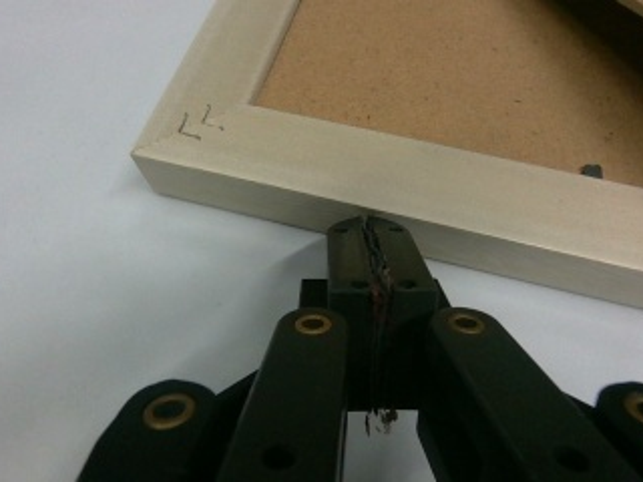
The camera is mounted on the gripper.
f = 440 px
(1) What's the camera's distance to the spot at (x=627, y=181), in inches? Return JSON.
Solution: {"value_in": 5.2}
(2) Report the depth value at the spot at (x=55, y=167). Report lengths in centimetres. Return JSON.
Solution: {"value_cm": 13.1}
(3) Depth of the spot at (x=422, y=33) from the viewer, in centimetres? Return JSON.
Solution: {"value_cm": 15.9}
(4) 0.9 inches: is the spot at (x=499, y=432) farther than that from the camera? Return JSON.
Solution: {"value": true}
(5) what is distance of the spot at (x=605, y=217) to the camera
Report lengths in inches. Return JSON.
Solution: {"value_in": 4.3}
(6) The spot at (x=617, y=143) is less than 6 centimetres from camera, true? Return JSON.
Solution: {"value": false}
